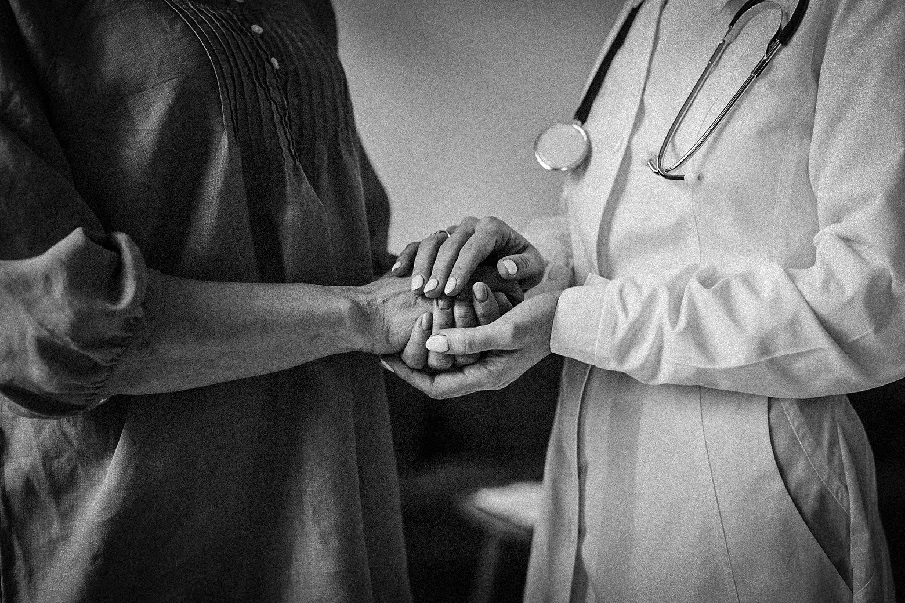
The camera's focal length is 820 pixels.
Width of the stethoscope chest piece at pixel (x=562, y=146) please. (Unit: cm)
Around 4.2 centimeters across.
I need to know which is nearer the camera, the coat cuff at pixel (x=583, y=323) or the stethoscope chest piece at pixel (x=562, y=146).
The coat cuff is closer to the camera.
